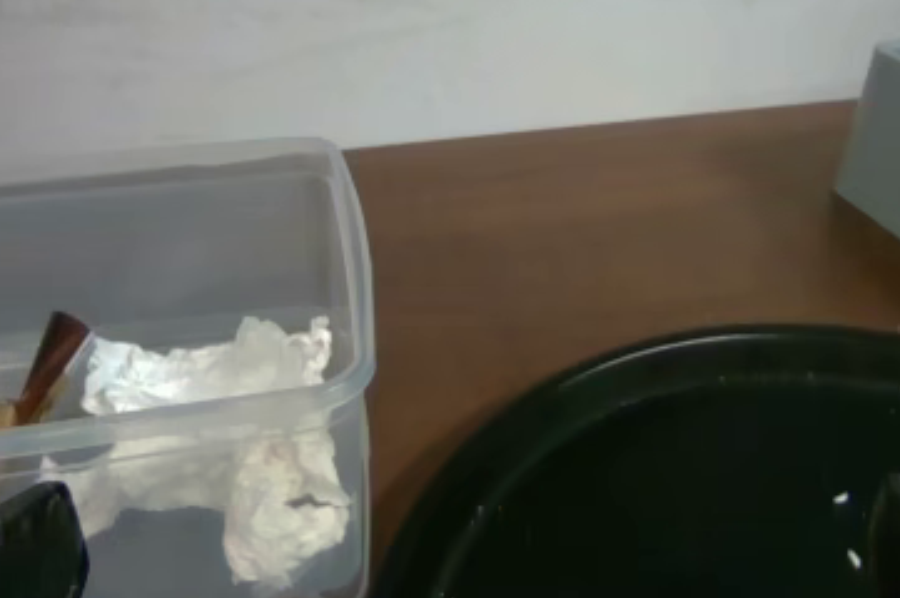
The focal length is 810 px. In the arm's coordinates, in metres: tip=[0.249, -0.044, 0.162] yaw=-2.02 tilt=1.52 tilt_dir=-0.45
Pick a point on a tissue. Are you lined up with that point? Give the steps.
Tissue: at (243, 422)
Where the gripper would land, going straight down: below the image
Offset right in the image: about -0.063 m
Offset up in the image: about 0.099 m
Image right, in the arm's axes = (cos(yaw), sin(yaw)) = (cos(-2.02), sin(-2.02)) = (-0.434, -0.901)
Image up, in the arm's axes = (-sin(yaw), cos(yaw)) = (0.901, -0.434)
Move = offset right * image right + offset up * image up = -0.063 * (-0.434, -0.901) + 0.099 * (0.901, -0.434) = (0.117, 0.014) m
Target = tip + move = (0.249, -0.044) + (0.117, 0.014) = (0.366, -0.030) m
Length of the move = sqrt(0.117^2 + 0.014^2) = 0.118 m
Lined up (within 0.02 m)? 0.118 >= 0.02, so no
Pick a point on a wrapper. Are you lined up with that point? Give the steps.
Wrapper: at (43, 367)
Where the gripper would land, going straight down: below the image
Offset right in the image: about -0.179 m
Offset up in the image: about 0.197 m
Image right, in the arm's axes = (cos(yaw), sin(yaw)) = (cos(-2.02), sin(-2.02)) = (-0.434, -0.901)
Image up, in the arm's axes = (-sin(yaw), cos(yaw)) = (0.901, -0.434)
Move = offset right * image right + offset up * image up = -0.179 * (-0.434, -0.901) + 0.197 * (0.901, -0.434) = (0.255, 0.076) m
Target = tip + move = (0.249, -0.044) + (0.255, 0.076) = (0.504, 0.032) m
Length of the move = sqrt(0.255^2 + 0.076^2) = 0.266 m
Lined up (within 0.02 m)? 0.266 >= 0.02, so no
